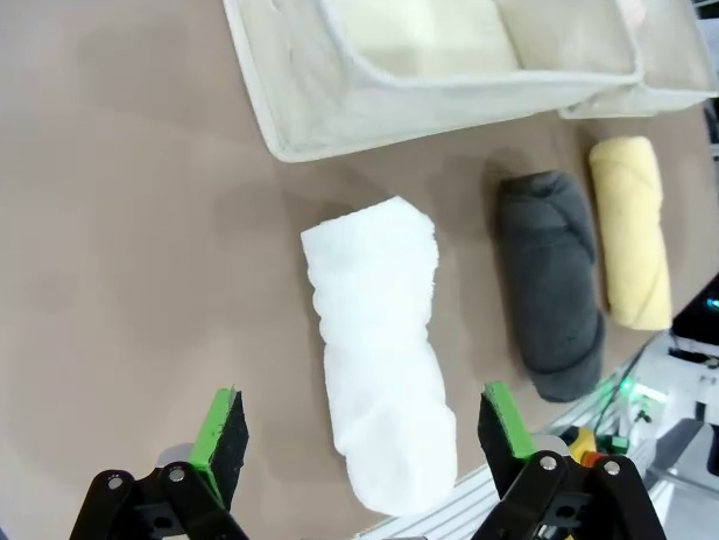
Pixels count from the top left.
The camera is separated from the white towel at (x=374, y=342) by 24.8 cm.
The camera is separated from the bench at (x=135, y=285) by 24.5 cm.
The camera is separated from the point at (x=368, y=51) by 30.2 cm.
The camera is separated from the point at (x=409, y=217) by 24.8 cm.
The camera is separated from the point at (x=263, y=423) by 28.4 cm.
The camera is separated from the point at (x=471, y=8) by 34.5 cm.
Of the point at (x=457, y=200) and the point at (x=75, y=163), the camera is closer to the point at (x=75, y=163).
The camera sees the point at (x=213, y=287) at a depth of 26.7 cm.
